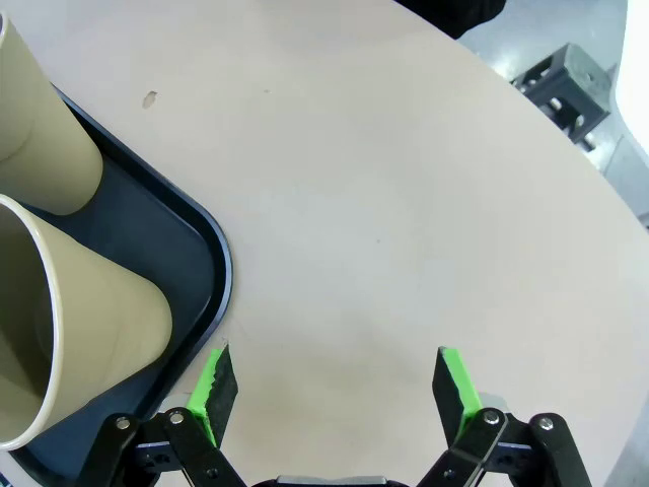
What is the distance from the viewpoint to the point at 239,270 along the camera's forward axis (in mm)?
246

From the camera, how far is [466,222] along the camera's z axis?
276mm

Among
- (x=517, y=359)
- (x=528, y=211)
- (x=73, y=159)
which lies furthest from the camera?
(x=528, y=211)

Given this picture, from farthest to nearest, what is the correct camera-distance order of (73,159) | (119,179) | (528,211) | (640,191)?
1. (640,191)
2. (528,211)
3. (119,179)
4. (73,159)

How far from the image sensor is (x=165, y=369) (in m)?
0.226

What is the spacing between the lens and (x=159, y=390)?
0.723 ft

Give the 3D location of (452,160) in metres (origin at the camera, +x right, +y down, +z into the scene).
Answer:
(0.104, -0.078, 0.283)

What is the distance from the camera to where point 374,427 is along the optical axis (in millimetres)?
241

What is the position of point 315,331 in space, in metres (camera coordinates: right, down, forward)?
(-0.007, 0.051, 0.247)

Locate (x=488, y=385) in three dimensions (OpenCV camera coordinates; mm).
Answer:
(128, 102, 257)

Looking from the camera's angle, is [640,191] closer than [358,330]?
No

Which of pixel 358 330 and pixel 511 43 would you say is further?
pixel 511 43

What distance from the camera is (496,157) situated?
11.44 inches

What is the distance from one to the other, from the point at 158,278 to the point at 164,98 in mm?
145

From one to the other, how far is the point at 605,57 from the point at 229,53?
2.336 metres

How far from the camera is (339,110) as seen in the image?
0.906 ft

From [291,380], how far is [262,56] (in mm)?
258

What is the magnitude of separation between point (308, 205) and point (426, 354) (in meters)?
0.138

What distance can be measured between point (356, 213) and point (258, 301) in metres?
0.094

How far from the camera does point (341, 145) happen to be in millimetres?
271

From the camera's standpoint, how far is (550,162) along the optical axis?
0.987ft

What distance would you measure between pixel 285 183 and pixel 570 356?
28.9 centimetres

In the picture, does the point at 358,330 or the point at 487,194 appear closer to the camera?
the point at 358,330
